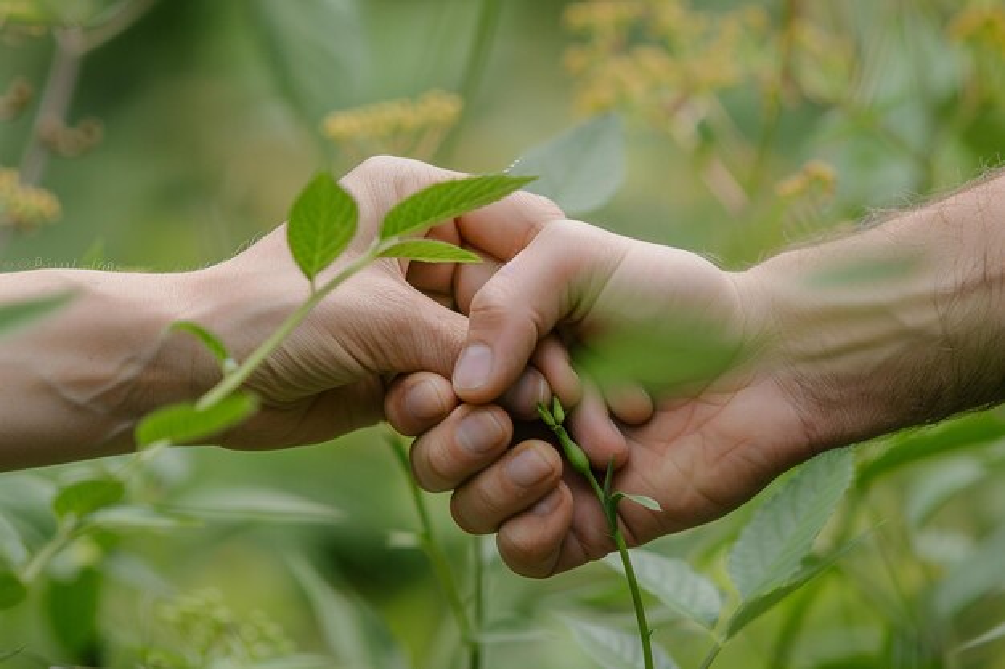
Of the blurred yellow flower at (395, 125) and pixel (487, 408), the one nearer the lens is pixel (487, 408).
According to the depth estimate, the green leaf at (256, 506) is 83.5 centimetres from the camera.
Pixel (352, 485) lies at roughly 141.3 centimetres from the camera.
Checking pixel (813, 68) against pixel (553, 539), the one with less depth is pixel (553, 539).
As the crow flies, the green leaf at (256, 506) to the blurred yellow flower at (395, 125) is 29.6 centimetres.
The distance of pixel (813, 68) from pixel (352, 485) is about 39.0 centimetres.
